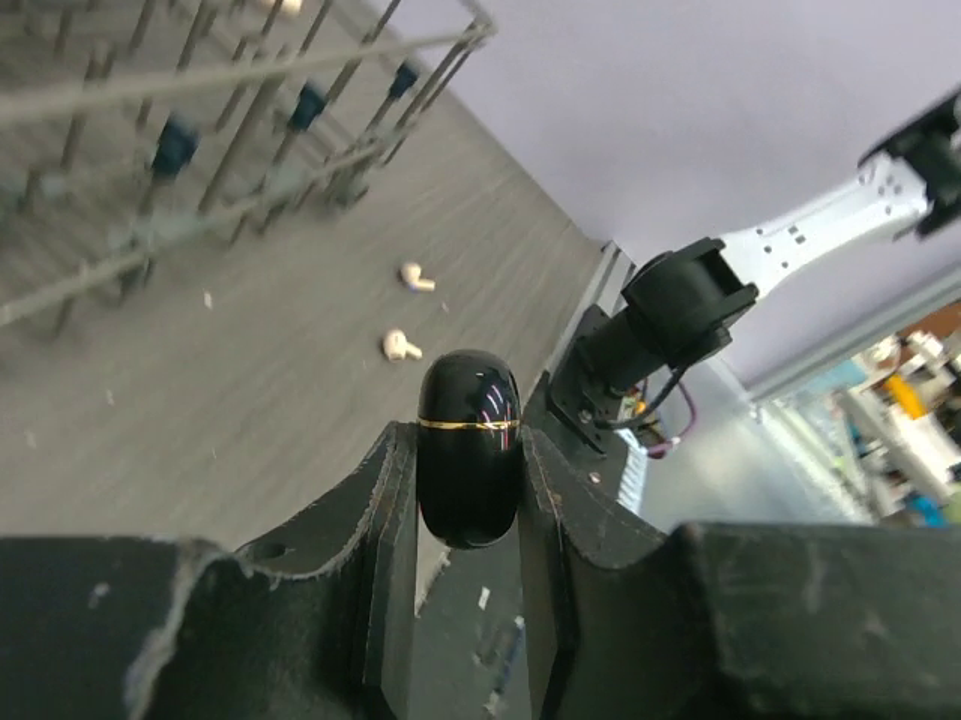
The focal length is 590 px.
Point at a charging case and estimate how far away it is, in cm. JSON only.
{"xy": [469, 393], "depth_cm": 12.5}
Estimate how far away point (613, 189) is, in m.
0.76
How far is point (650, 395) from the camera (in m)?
0.61
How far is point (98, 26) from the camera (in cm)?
37.2
